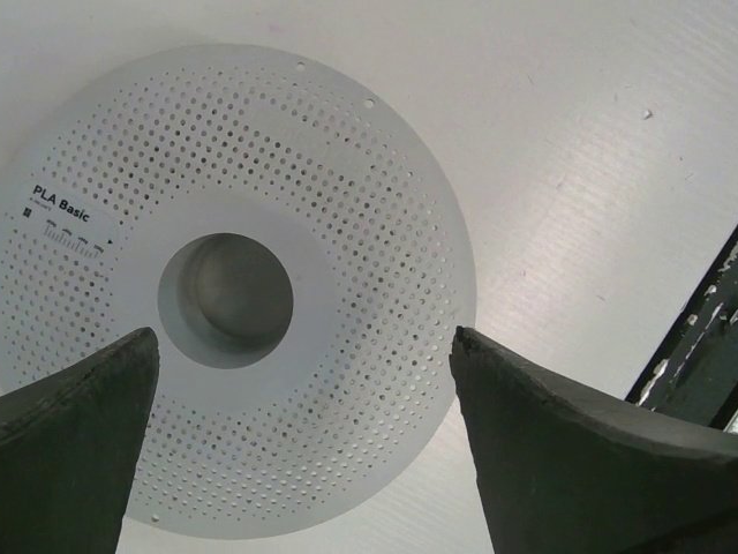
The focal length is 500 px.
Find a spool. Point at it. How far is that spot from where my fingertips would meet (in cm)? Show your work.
Where the fingertips would meet: at (304, 338), depth ≈ 14.9 cm
Spool: at (337, 173), depth ≈ 19.1 cm
Ahead = object depth - fingertip depth = 19.1 - 14.9 = 4.2 cm
Right of the fingertips ≈ 1.2 cm
Down from the fingertips ≈ -5.8 cm
Distance = √(ahead² + right² + down²) = √(4.2² + 1.2² + (-5.8)²) = 7.3 cm
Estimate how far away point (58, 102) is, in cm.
25.8
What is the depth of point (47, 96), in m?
0.26
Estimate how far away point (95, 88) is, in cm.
19.0
